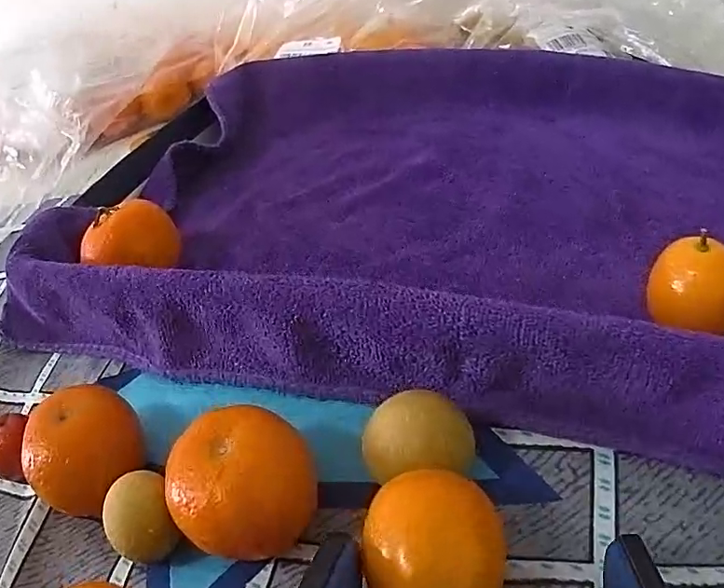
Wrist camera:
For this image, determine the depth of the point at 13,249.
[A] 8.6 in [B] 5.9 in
[A]
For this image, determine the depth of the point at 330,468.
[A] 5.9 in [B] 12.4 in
[A]
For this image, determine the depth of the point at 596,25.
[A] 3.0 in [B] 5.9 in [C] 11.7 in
[C]
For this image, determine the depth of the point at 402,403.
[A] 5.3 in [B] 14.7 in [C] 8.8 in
[A]
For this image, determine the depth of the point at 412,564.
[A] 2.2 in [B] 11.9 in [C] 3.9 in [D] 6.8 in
[C]
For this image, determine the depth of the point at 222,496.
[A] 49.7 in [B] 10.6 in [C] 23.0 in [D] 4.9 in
[D]
